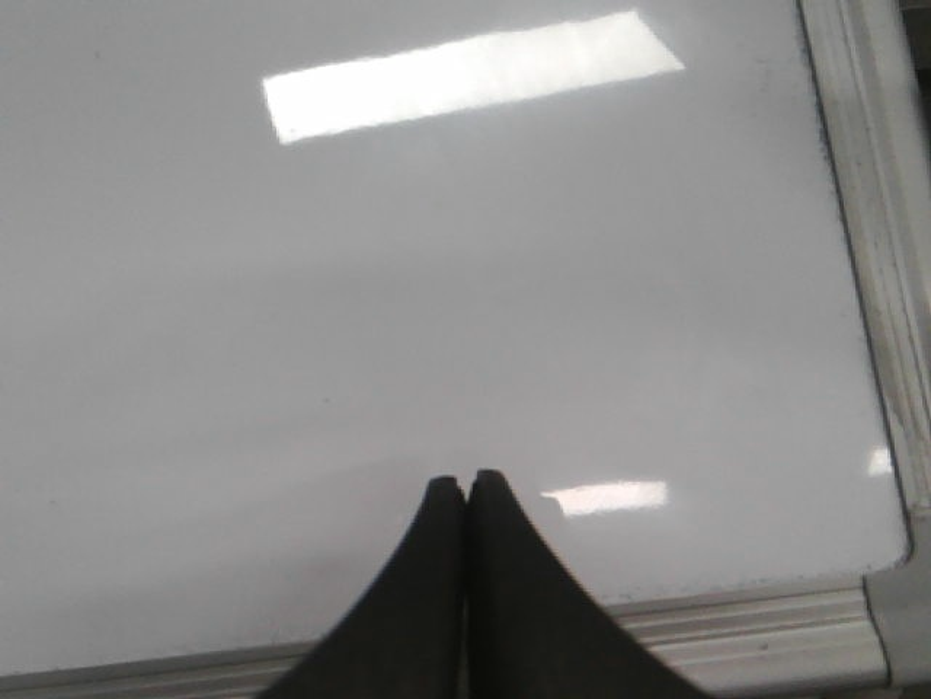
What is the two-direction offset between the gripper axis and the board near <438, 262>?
left: 0.7 cm and up: 2.9 cm
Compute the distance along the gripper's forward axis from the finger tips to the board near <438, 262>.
6.2 cm
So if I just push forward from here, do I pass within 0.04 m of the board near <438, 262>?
yes
